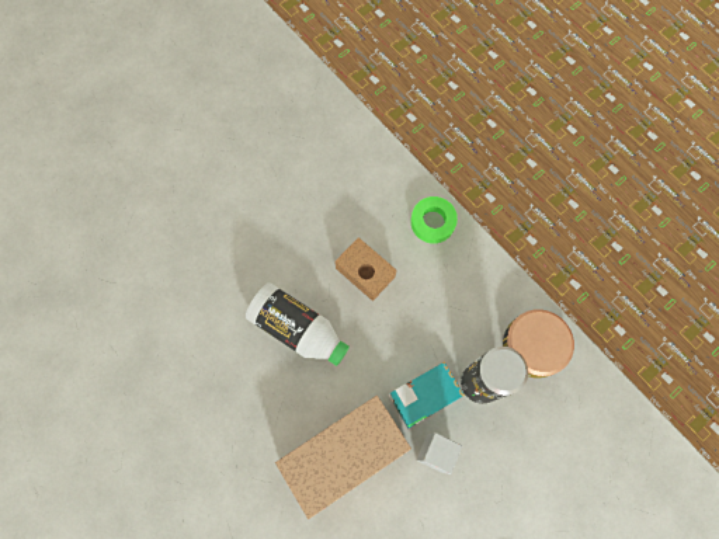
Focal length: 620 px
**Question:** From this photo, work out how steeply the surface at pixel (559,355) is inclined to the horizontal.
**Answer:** 1 deg

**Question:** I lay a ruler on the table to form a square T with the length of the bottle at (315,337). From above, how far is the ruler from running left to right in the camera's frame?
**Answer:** 60 deg

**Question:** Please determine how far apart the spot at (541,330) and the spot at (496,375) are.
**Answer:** 147 millimeters

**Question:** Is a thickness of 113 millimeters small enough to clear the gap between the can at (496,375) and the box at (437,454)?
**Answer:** No

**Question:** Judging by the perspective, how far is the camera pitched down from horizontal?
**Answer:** 74 deg

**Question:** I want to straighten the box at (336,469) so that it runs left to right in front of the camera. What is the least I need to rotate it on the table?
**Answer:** 33 deg

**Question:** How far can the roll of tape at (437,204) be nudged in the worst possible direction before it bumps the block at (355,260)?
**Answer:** 64 millimeters

